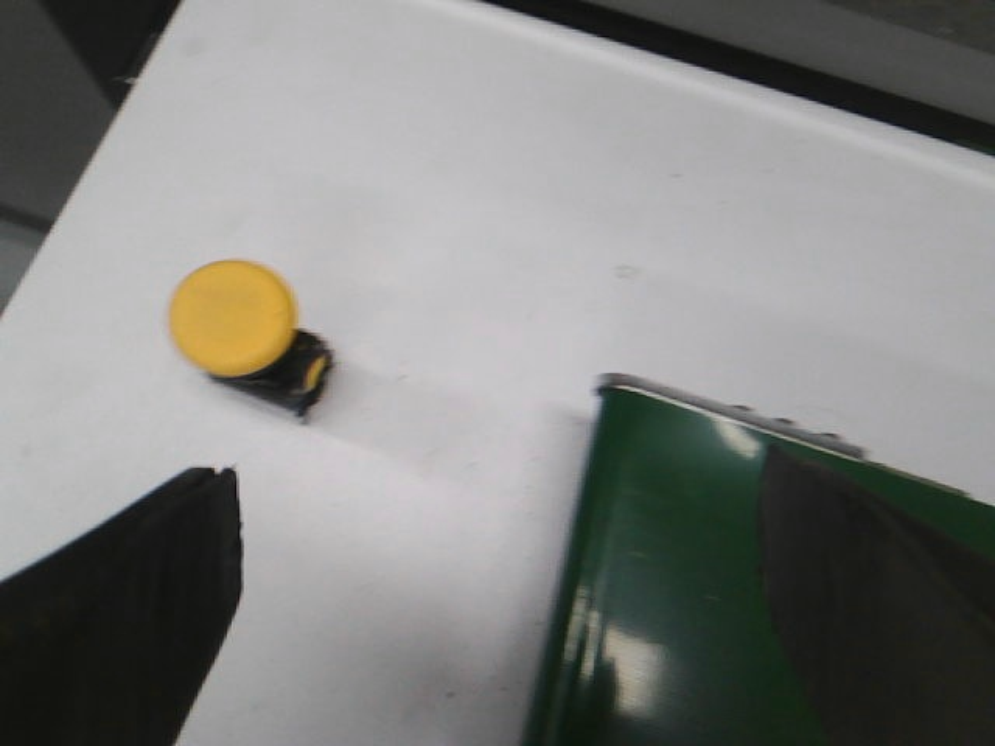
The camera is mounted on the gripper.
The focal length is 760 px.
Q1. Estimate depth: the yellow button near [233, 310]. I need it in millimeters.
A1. 234 mm

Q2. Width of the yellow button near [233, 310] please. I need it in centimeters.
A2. 3.7 cm

